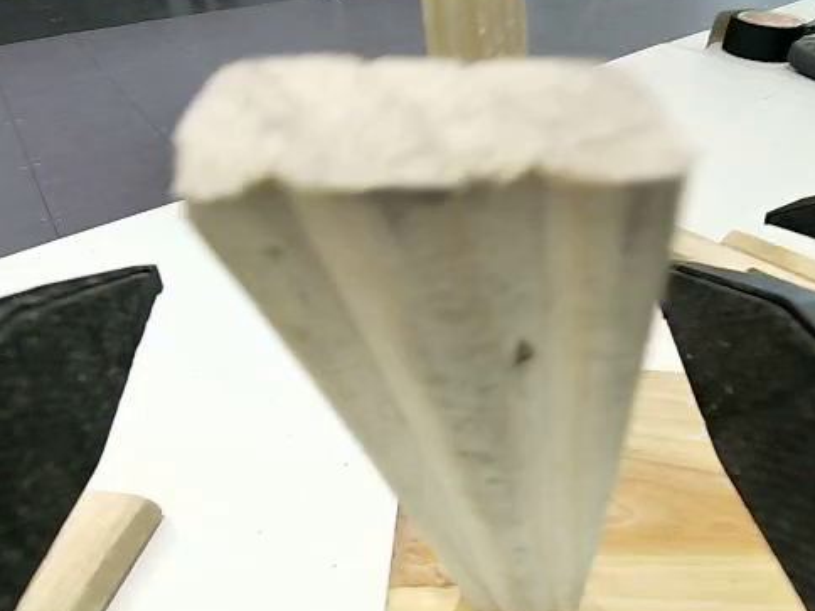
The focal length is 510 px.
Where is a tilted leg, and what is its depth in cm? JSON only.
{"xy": [447, 347], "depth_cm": 6.3}
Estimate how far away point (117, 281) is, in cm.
8.6
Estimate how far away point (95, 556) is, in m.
0.22
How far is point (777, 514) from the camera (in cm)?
6.6
